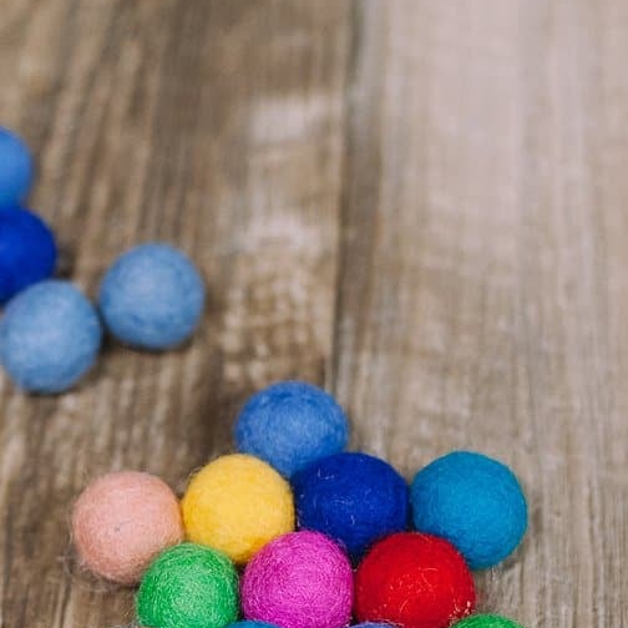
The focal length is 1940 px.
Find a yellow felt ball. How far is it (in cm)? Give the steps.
Location: (237, 505)
Opposite edges: (181, 512), (293, 500)
Span in pixels = √((293 − 181)² + (512 − 500)²) = 113 px
Real span ≈ 2.3 cm
Depth = focal length × real span ÷ span in pixels = 1940 × 2.3 ÷ 113 = 39.5 cm
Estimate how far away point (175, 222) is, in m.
0.461
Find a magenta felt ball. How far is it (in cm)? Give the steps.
Location: (299, 586)
Opposite edges: (242, 572), (350, 598)
Span in pixels = √((350 − 242)² + (598 − 572)²) = 111 px
Real span ≈ 2.2 cm
Depth = focal length × real span ÷ span in pixels = 1940 × 2.2 ÷ 111 = 38.5 cm
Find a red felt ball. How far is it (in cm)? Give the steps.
Location: (414, 586)
Opposite edges: (358, 576), (476, 597)
Span in pixels = √((476 − 358)² + (597 − 576)²) = 120 px
Real span ≈ 2.3 cm
Depth = focal length × real span ÷ span in pixels = 1940 × 2.3 ÷ 120 = 37.2 cm
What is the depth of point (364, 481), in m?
0.388
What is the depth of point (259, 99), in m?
0.479
